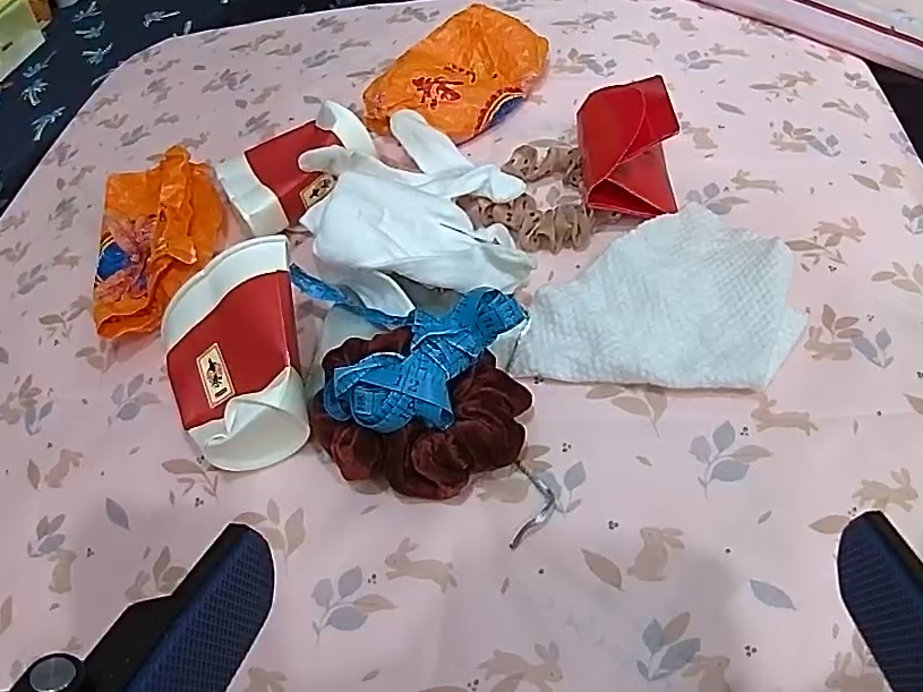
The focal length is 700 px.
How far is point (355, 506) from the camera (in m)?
0.276
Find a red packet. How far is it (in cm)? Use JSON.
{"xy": [626, 122], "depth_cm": 35.1}
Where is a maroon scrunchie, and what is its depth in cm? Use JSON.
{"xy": [419, 460], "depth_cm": 26.4}
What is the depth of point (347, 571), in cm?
25.8
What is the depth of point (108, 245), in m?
0.371
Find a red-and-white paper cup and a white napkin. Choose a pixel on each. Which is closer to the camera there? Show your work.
Red-and-white paper cup: at (230, 322), depth ≈ 29.0 cm
White napkin: at (683, 306), depth ≈ 31.9 cm
Depths: 29.0 < 31.9
Closer: red-and-white paper cup
